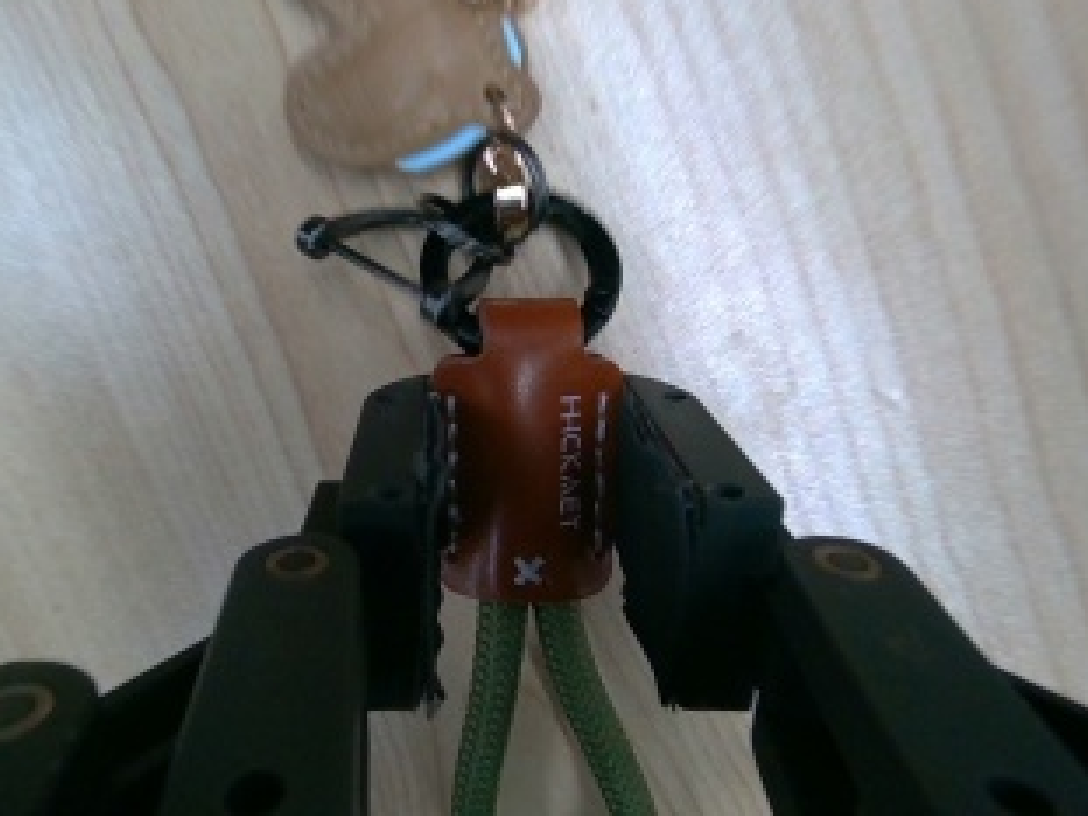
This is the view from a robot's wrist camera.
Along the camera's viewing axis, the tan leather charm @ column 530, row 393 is 8.3 centimetres out.
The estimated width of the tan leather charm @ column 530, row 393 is 1.9 centimetres.
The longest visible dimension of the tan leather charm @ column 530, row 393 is 3.4 centimetres.
